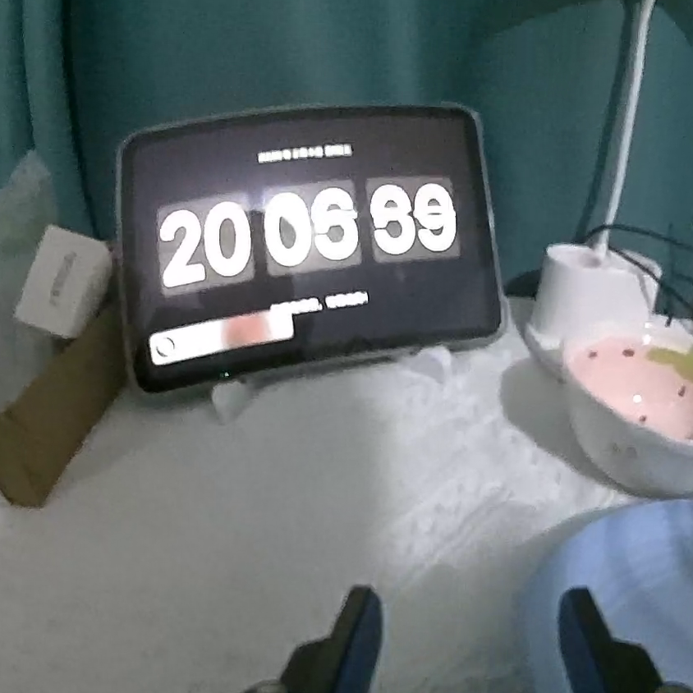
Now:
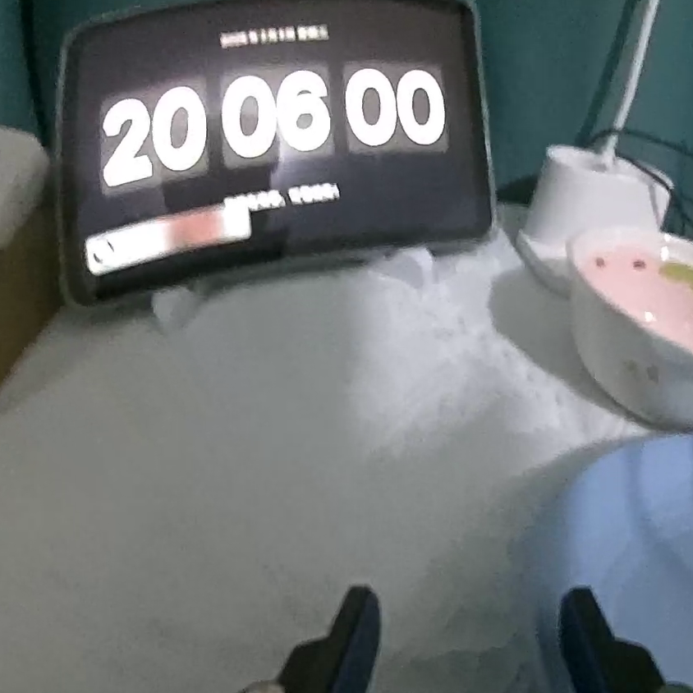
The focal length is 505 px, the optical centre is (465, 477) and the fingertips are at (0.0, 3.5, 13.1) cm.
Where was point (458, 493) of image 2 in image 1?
[472, 554]
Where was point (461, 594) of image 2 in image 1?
[474, 635]
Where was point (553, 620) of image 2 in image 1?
[552, 634]
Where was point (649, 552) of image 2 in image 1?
[631, 599]
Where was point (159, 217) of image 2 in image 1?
[215, 318]
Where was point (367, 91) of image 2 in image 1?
[388, 204]
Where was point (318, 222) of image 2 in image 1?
[351, 324]
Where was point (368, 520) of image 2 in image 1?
[399, 576]
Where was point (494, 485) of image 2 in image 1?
[502, 548]
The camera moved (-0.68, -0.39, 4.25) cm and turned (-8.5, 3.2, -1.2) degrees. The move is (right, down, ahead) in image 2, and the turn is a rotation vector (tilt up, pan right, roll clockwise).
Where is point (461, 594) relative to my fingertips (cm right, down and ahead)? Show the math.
In image 1: (474, 635)
Lens distortion: too large to triangulate
Depth by eye ≈ 15.4 cm
Right of the camera = (x − centre x) × depth ÷ focal length = (461 − 465) × 15.4 ÷ 505 = -0.1 cm
Down from the camera = (y − centre y) × depth ÷ focal length = (594 − 477) × 15.4 ÷ 505 = 3.6 cm
Offset = (right, down, depth) − fingertips = (-0.1, 3.6, 15.4) − (0.0, 3.5, 13.1) = (-0.1, 0.1, 2.3) cm
If I closed now, would that point be between the fingertips? no
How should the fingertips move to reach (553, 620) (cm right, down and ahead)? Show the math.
In image 1: (552, 634)
Lens distortion: too large to triangulate
Depth by eye ≈ 12.3 cm
Right of the camera = (x − centre x) × depth ÷ focal length = (553 − 465) × 12.3 ÷ 505 = 2.1 cm
Down from the camera = (y − centre y) × depth ÷ focal length = (620 − 477) × 12.3 ÷ 505 = 3.5 cm
Offset = (right, down, depth) − fingertips = (2.1, 3.5, 12.3) − (0.0, 3.5, 13.1) = (2.1, 0.0, -0.8) cm
If I closed now, would that point be between the fingertips? maybe
